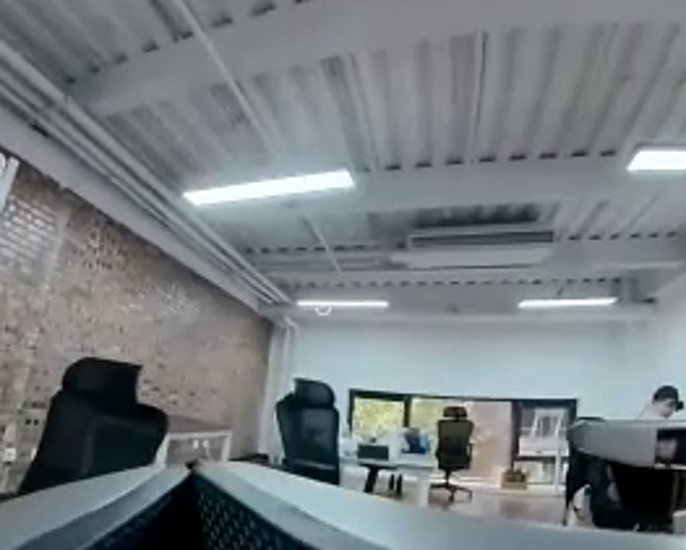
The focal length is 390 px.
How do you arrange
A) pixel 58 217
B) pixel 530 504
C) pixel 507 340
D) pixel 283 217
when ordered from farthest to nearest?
pixel 507 340
pixel 530 504
pixel 283 217
pixel 58 217

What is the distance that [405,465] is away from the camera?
254.2 cm

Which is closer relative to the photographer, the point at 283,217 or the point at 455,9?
the point at 455,9

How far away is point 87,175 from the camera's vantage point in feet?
8.39

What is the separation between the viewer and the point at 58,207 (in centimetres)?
230.9

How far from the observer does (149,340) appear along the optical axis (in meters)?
3.44

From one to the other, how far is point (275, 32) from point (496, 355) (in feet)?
16.29

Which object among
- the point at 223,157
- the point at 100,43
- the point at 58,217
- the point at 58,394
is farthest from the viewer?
the point at 223,157

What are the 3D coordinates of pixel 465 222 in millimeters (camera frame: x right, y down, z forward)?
(1290, -531, 4322)

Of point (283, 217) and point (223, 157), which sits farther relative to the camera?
point (283, 217)

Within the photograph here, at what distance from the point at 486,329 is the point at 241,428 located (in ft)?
12.25

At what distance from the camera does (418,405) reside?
222.52 inches

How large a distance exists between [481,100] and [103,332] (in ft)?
10.72

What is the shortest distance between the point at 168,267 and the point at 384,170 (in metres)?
2.29

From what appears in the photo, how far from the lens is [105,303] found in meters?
2.82

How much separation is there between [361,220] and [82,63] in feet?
10.02

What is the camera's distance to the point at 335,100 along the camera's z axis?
255.0 cm

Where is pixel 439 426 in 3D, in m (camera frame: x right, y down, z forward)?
(1.424, 2.100, 5.695)

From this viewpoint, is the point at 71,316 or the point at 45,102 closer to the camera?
the point at 45,102

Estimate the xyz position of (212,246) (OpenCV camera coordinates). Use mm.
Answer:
(-1348, -304, 4012)

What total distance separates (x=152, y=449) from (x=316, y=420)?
139.8cm

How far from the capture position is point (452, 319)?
5677 millimetres

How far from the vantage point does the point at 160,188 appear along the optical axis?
283.1cm
